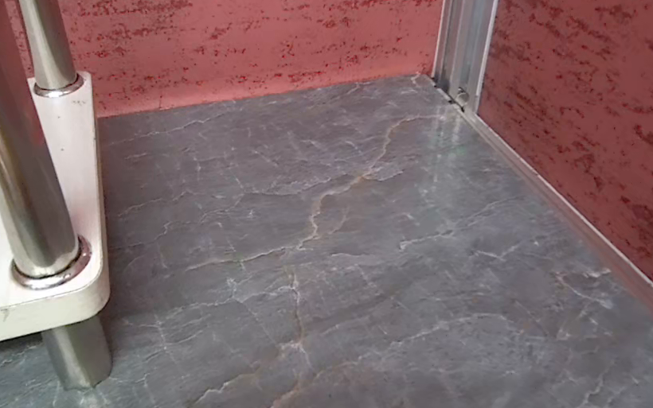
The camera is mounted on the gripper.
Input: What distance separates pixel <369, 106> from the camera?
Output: I'd estimate 44 centimetres.
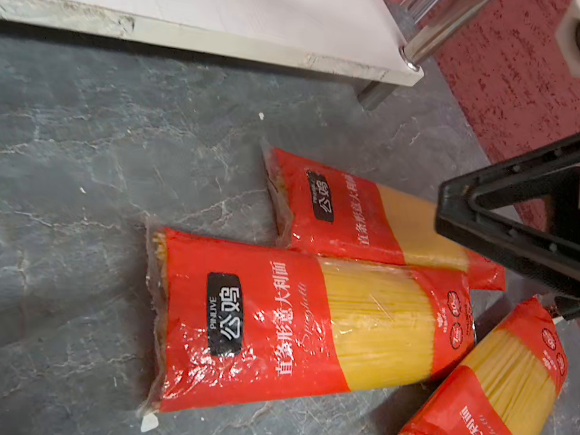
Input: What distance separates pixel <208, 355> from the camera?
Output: I'd estimate 20 centimetres.
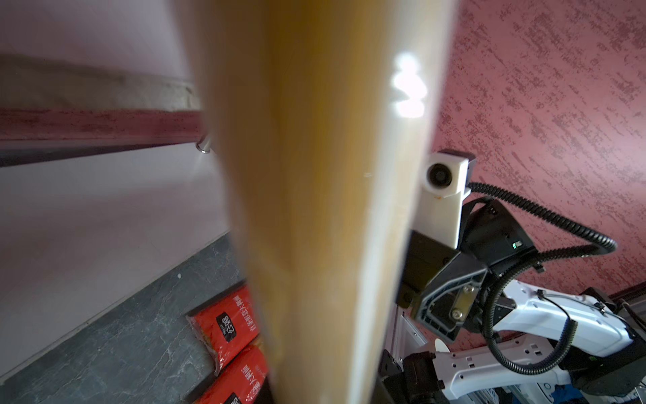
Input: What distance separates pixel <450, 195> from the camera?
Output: I'd estimate 20 centimetres.
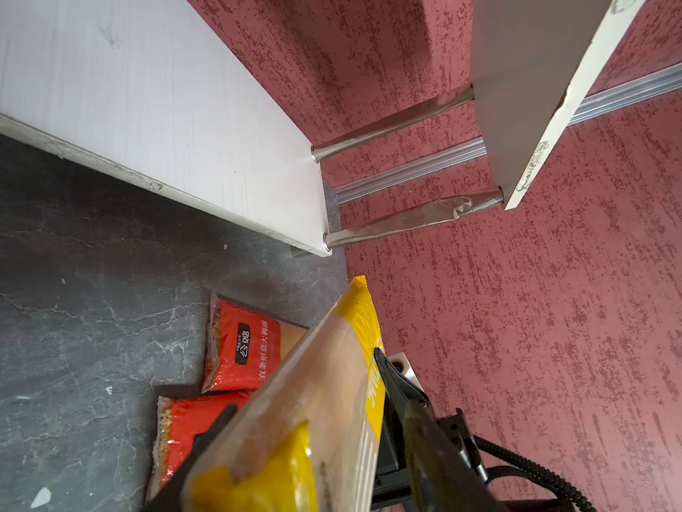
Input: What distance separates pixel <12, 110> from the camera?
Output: I'd estimate 13 centimetres.
